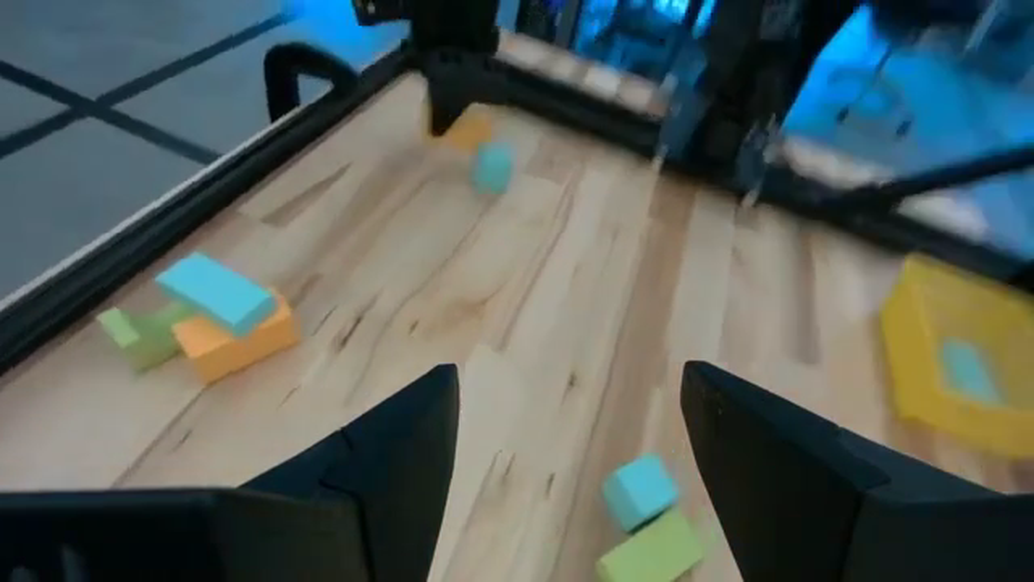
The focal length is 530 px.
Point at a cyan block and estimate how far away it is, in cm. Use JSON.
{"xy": [493, 160], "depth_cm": 47.4}
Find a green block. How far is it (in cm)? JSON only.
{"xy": [138, 332], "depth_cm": 29.5}
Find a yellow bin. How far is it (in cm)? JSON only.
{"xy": [949, 306], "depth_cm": 47.1}
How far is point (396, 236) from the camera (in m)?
0.43
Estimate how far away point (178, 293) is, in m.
0.30
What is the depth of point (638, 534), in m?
0.29
